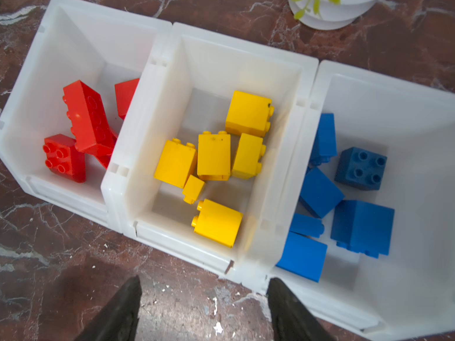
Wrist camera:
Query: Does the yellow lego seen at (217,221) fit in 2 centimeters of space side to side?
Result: no
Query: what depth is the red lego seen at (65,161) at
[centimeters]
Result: 21.1 centimeters
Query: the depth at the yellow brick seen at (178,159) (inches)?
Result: 7.7 inches
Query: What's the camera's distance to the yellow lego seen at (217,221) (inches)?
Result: 7.3 inches
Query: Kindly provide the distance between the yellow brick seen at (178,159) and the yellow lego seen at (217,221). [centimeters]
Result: 6.8 centimeters
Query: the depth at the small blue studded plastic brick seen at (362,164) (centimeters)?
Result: 19.2 centimeters
